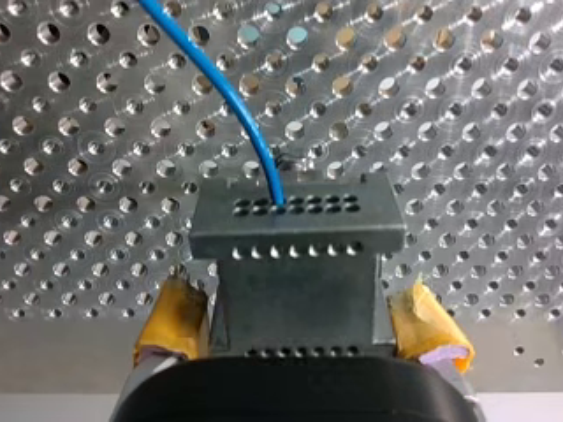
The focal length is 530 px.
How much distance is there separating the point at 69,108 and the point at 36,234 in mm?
73

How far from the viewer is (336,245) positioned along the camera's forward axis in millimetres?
109

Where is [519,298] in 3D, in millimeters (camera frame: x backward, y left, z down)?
(-294, -133, 49)

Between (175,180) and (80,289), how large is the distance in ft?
0.290

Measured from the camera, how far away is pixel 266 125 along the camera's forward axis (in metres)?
0.239

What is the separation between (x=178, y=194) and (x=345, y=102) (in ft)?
0.297

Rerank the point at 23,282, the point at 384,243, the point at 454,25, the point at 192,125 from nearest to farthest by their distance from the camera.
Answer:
the point at 384,243 < the point at 454,25 < the point at 192,125 < the point at 23,282

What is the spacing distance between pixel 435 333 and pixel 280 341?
0.034 meters

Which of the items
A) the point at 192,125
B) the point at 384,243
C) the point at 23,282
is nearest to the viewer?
the point at 384,243

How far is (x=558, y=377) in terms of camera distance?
329 mm

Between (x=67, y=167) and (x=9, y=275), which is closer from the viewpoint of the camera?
(x=67, y=167)

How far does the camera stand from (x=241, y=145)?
0.244 metres

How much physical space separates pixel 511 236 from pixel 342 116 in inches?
4.40

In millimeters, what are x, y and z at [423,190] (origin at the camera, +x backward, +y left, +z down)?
(-257, -69, -10)

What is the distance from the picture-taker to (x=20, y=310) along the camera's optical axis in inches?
11.69

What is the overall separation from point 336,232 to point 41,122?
181 millimetres

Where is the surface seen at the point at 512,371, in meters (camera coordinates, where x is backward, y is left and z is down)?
(-0.325, -0.143, 0.100)

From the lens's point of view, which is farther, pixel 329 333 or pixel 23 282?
pixel 23 282

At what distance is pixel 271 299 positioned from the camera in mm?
115

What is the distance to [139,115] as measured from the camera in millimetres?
236

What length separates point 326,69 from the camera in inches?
8.91

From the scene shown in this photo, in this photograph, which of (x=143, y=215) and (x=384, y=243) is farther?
(x=143, y=215)

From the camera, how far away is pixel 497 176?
0.833 ft
